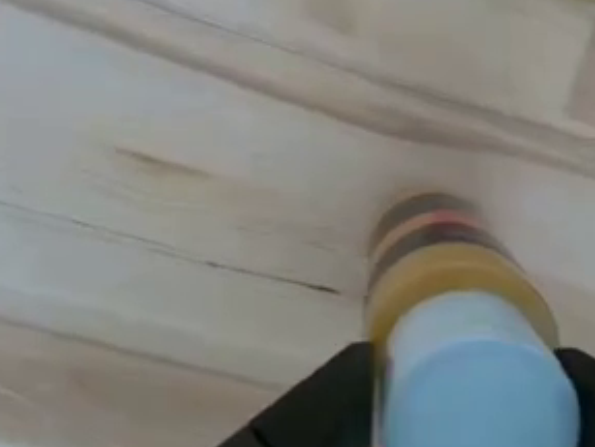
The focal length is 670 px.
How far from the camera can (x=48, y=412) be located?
19.5 cm

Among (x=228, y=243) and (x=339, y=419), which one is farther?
(x=228, y=243)

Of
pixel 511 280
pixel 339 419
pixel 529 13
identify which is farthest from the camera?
pixel 529 13

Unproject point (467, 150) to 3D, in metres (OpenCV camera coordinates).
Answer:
(0.046, -0.020, 0.177)

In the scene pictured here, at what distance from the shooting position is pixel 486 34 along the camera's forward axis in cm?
17.1

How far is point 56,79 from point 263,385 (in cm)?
9.6

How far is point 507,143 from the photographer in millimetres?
177

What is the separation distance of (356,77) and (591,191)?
0.073 meters

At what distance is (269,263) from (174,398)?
48mm

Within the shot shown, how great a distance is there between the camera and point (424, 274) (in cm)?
12.1

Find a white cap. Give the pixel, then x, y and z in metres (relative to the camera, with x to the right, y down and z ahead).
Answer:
(459, 379), at (0.022, 0.021, 0.087)

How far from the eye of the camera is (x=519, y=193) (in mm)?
180

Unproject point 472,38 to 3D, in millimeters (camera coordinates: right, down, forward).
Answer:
(46, -48, 171)

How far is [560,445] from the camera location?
0.087 metres

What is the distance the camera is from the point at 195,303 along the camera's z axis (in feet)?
0.615

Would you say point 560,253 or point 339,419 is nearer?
point 339,419

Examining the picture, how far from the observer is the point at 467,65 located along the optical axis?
17.3 centimetres

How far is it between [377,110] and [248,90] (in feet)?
0.108
